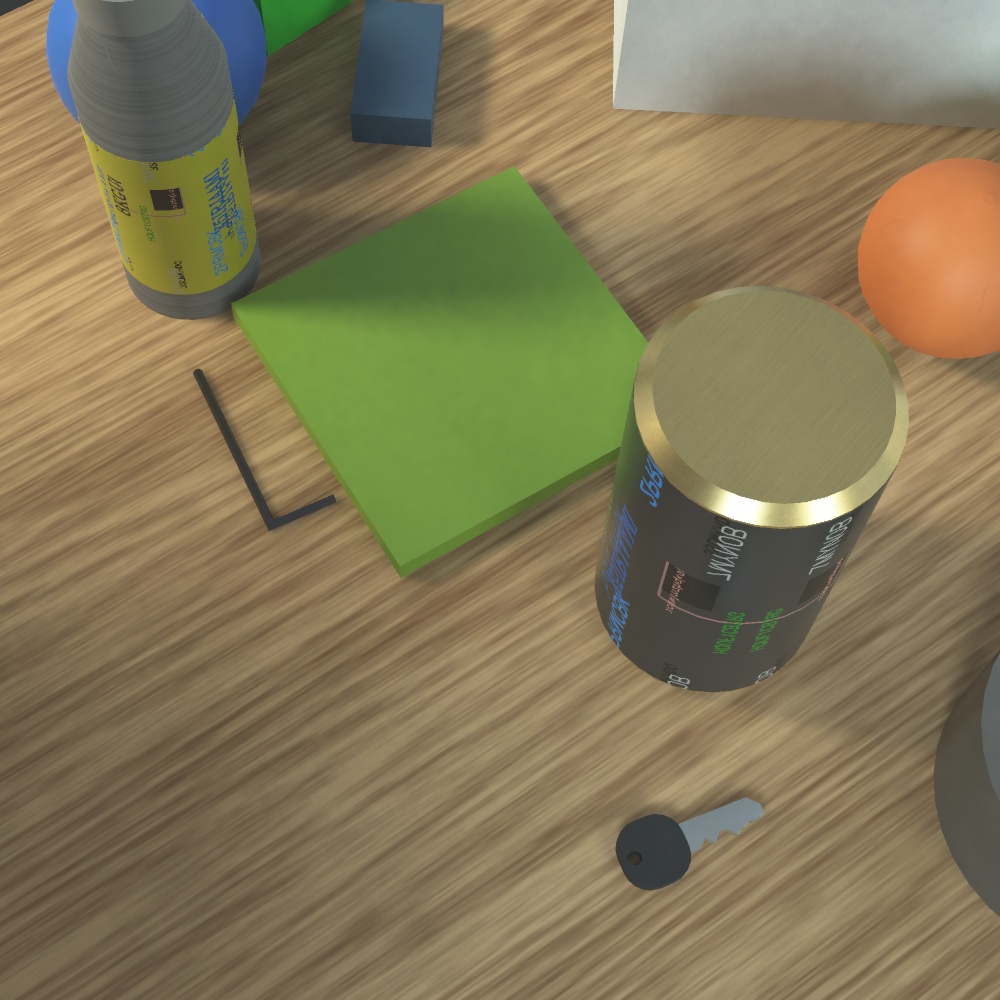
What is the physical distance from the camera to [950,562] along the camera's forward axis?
0.517 metres

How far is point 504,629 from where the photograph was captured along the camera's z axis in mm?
503

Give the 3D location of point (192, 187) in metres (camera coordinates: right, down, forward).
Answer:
(-0.089, -0.090, 0.487)

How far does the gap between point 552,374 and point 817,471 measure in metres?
0.155

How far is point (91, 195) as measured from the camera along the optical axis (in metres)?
0.566

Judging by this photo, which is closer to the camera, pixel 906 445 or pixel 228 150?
pixel 228 150

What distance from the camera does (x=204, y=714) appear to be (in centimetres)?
48.8

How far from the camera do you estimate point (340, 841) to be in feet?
1.552

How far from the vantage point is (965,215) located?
49.9 centimetres

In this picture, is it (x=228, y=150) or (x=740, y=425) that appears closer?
(x=740, y=425)

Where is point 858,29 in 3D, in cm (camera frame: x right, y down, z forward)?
(11.6, -15.3, 54.8)

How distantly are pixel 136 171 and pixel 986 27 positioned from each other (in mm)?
275

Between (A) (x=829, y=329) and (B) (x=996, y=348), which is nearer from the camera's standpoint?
(A) (x=829, y=329)

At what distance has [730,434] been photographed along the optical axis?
0.395m

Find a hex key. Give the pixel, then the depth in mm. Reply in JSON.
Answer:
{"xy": [246, 469], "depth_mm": 520}

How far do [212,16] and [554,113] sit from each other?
0.127 m

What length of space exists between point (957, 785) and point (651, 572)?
10.7 centimetres

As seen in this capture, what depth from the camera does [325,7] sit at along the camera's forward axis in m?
0.596
